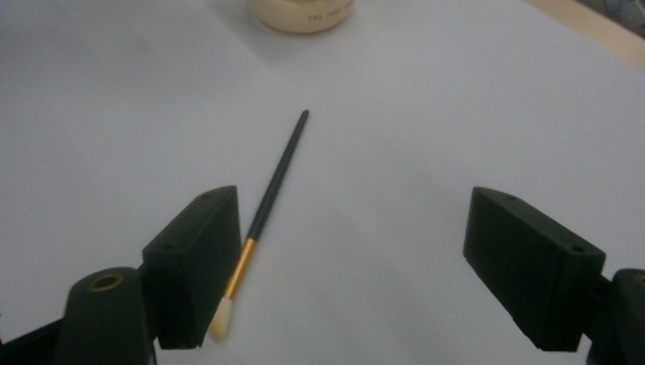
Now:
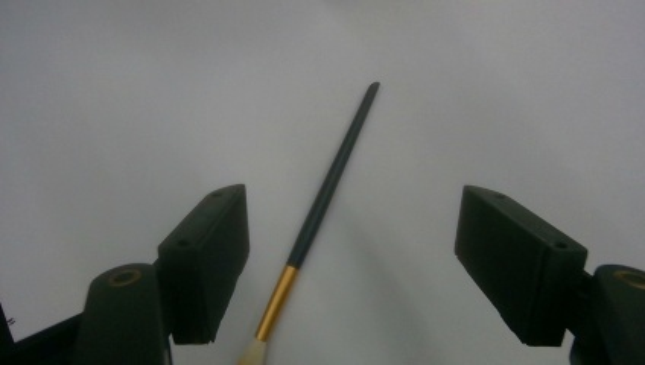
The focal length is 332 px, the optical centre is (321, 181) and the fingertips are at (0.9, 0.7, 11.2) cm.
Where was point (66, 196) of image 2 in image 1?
[57, 206]
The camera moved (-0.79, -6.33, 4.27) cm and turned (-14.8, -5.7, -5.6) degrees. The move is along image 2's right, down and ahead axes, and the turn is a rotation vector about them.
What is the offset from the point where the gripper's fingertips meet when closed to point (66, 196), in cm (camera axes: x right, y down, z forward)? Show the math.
Match in image 1: (57, 206)
Lens distortion: small
Corrected for the turn = (57, 206) rotated by (14.8, 5.7, 5.6) degrees = (105, 97)
Shift in y = 97 - 196 = -99 px
Pixels from centre = 97 - 181 = -84 px
Depth = (focal length * move down - pixels from centre * move ahead) / shift = (332 * (-6.33) - (-84) * 4.27) / (-99) = (-2101.56 - (-358.68)) / (-99) = -1742.88 / (-99) = 17.6 cm
Right of the camera: about -13.7 cm
Down from the camera: about 0.8 cm
From the fingertips = (right, down, depth) - fingertips = (-13.7, 0.8, 17.6) - (0.9, 0.7, 11.2) = (-14.6, 0.1, 6.4) cm
Would the fingertips close on that exact spot? no
